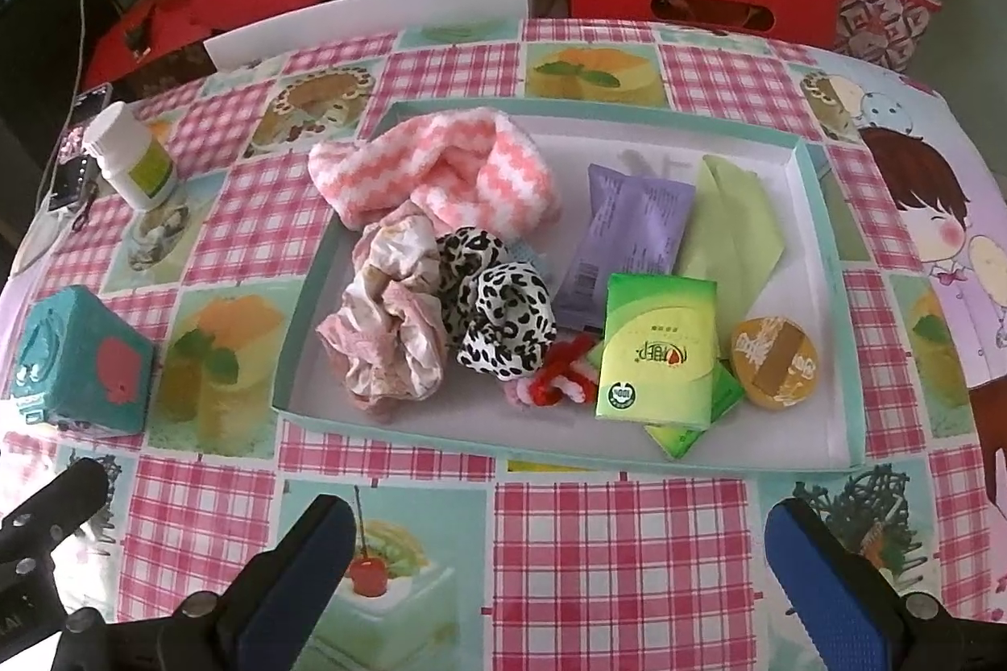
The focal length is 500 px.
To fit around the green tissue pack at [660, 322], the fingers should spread 4.7 cm.
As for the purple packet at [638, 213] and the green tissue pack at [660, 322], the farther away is the purple packet.
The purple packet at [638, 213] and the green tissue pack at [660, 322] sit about 8.4 cm from each other.
